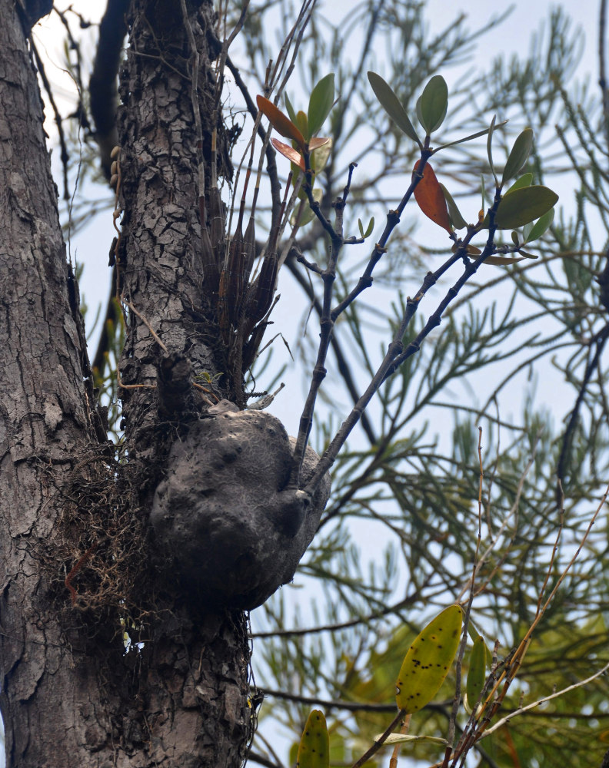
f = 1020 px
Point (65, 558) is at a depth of 75.5 centimetres.
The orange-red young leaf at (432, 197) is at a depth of 78.9 centimetres.
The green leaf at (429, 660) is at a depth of 79.0 centimetres.
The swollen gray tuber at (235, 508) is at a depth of 74.3 centimetres.
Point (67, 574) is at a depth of 74.5 centimetres.
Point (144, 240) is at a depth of 88.5 centimetres.
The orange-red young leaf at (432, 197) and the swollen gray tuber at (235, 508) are 28.1 centimetres apart.
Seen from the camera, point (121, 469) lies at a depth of 80.0 centimetres.
